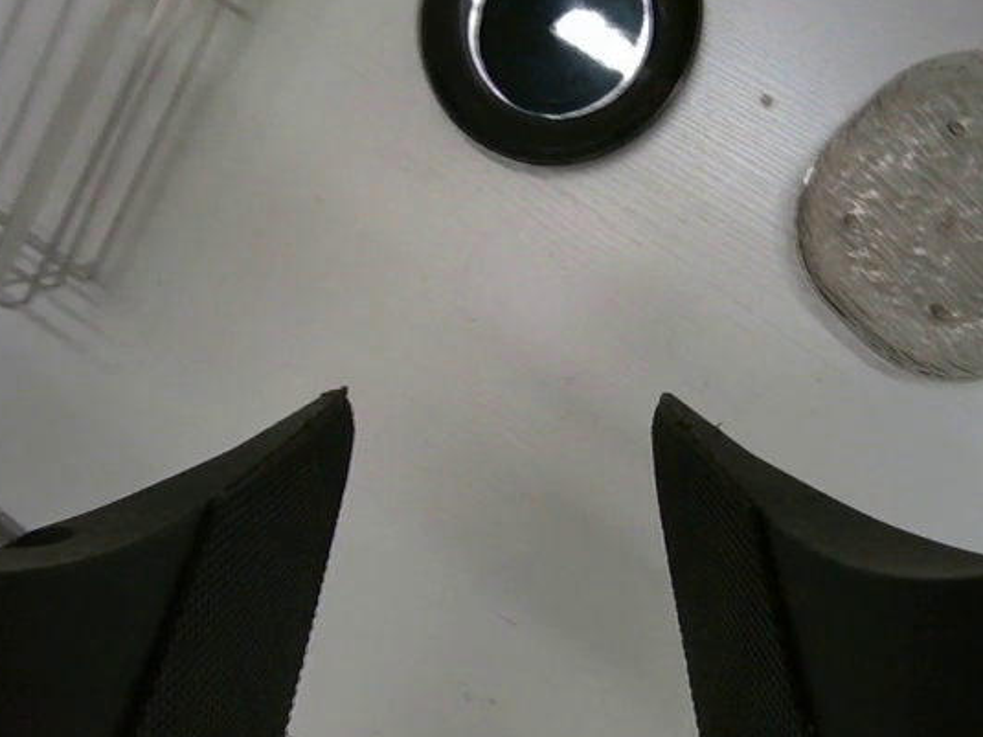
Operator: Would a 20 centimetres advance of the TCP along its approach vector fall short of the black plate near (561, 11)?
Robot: Yes.
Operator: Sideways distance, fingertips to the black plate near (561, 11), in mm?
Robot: 20 millimetres to the right.
